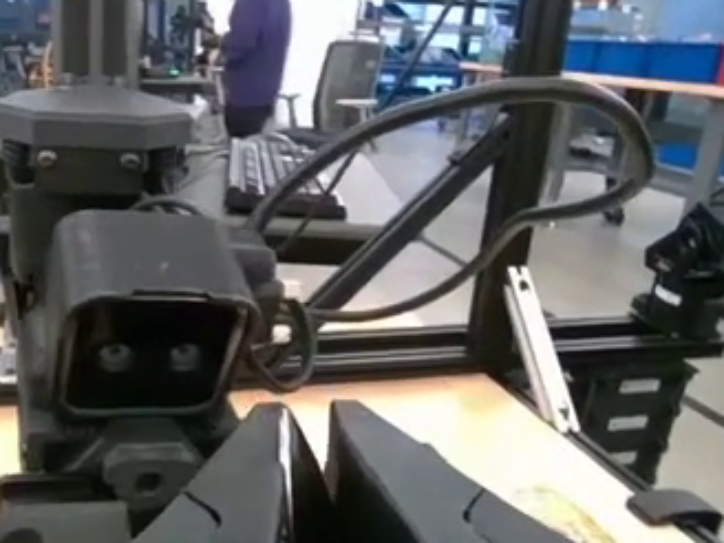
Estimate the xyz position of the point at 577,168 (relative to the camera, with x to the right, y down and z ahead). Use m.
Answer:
(1.335, -0.647, 4.878)

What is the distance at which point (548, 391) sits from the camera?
2.067ft

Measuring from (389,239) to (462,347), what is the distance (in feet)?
0.489

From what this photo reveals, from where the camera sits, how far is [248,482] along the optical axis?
7.6cm

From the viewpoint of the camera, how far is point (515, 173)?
0.646 metres

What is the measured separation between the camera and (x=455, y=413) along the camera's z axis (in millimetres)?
615

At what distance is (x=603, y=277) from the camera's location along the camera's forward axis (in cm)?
374.6

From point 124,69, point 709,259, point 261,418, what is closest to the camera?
point 261,418

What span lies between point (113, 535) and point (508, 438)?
0.472 metres

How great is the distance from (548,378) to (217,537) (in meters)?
0.600

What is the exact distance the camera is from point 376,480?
80mm

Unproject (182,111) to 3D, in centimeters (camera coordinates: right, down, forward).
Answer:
(-6.2, -5.5, 24.0)

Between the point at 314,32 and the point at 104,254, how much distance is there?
5.116m

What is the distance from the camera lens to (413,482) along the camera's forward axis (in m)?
0.078

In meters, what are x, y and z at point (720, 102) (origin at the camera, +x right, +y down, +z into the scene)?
(1.666, -0.794, 3.749)

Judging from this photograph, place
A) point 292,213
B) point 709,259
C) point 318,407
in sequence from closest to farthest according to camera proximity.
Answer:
1. point 318,407
2. point 709,259
3. point 292,213

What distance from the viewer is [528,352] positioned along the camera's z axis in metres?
0.651

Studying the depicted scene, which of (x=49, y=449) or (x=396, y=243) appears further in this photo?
(x=396, y=243)

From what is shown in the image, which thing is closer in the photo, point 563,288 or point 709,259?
point 709,259

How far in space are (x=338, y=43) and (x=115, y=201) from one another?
480.5cm

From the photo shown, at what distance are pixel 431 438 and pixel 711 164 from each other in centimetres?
365.2

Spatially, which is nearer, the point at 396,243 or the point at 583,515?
the point at 583,515

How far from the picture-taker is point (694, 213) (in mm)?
806
